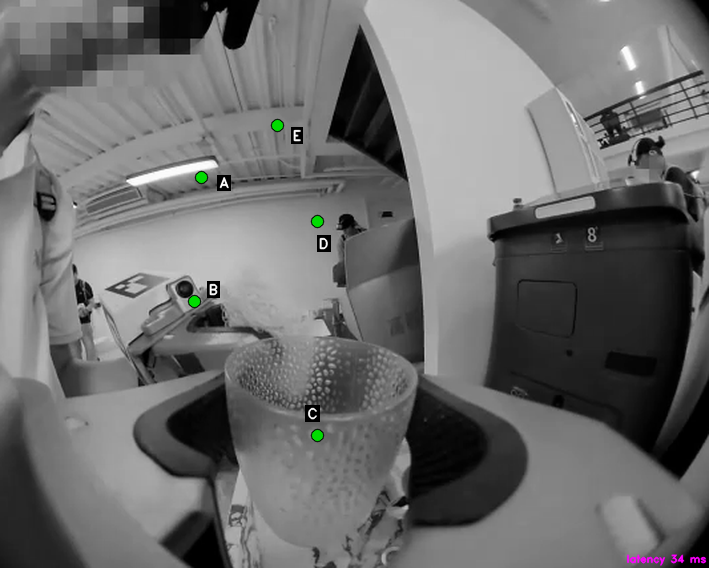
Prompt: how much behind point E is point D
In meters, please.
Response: About 1.66 meters

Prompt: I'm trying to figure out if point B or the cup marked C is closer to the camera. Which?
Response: The cup marked C

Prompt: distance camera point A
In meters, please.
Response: About 2.37 meters

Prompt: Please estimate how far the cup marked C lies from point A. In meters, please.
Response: About 3.74 meters

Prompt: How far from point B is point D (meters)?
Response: About 3.26 meters

